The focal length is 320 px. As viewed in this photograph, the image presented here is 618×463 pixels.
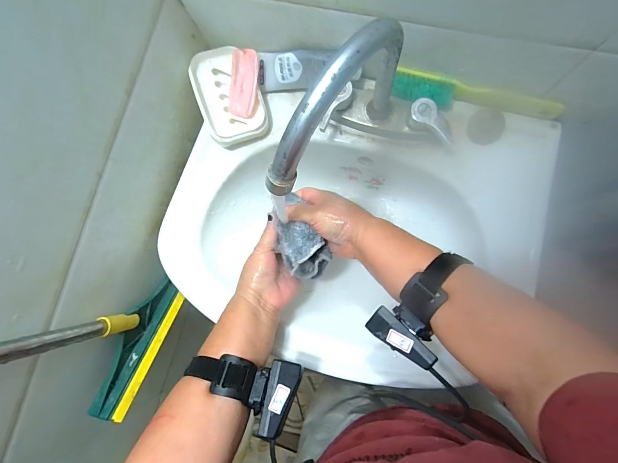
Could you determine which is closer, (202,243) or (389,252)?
(389,252)

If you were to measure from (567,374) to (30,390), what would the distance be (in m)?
0.48

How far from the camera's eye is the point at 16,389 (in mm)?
317

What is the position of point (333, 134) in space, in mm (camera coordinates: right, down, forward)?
(34, -133, 432)

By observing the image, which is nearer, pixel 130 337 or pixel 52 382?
pixel 52 382

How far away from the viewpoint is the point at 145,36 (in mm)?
347

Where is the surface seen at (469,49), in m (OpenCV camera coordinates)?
(0.170, -0.192, 0.335)

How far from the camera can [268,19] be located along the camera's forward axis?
0.37 metres

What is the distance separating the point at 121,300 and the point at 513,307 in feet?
1.46

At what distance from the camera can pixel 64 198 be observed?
0.31 m

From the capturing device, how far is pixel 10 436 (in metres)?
0.33

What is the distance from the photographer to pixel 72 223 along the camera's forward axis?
323 millimetres

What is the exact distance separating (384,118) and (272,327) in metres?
0.29

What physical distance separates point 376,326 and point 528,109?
31.5 centimetres

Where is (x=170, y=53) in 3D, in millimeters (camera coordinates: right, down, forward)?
(-170, -219, 389)

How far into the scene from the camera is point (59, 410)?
379 millimetres

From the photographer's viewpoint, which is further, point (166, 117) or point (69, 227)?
point (166, 117)

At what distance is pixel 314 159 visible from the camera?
48.7 centimetres

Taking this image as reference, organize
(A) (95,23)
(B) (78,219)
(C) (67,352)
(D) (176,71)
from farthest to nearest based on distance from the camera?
(D) (176,71)
(C) (67,352)
(B) (78,219)
(A) (95,23)

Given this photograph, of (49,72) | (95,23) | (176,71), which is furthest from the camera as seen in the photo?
(176,71)

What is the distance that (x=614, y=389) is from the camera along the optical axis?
0.18 m

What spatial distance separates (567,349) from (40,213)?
44.0 centimetres

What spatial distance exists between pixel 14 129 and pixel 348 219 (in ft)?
0.98
